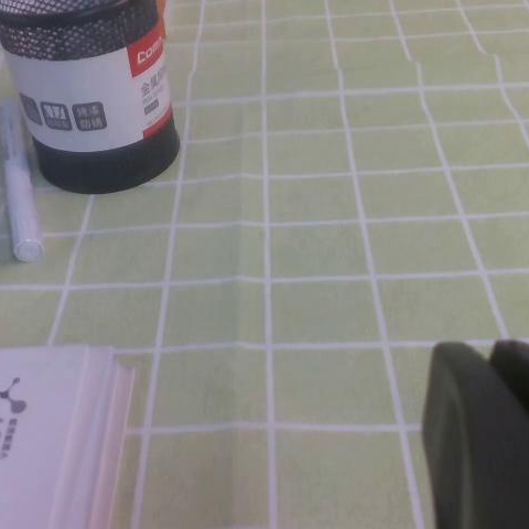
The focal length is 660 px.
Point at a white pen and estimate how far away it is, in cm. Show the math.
Pixel: (20, 189)
Endpoints: (4, 183), (30, 179)
Size in the image = sqrt((30 - 4)^2 + (183 - 179)^2) = 26 px
Actual size ≈ 1.4 cm
Distance from the camera = focal length * actual size / size in the image = 660 * 1.4 / 26 = 35.5 cm
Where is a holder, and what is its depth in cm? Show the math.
Pixel: (89, 95)
Endpoints: (20, 99), (168, 80)
Size in the image = sqrt((168 - 20)^2 + (99 - 80)^2) = 149 px
Actual size ≈ 7.6 cm
Distance from the camera = focal length * actual size / size in the image = 660 * 7.6 / 149 = 33.7 cm
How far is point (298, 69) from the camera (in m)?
0.441
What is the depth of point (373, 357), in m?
0.267
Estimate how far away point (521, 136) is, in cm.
36.5
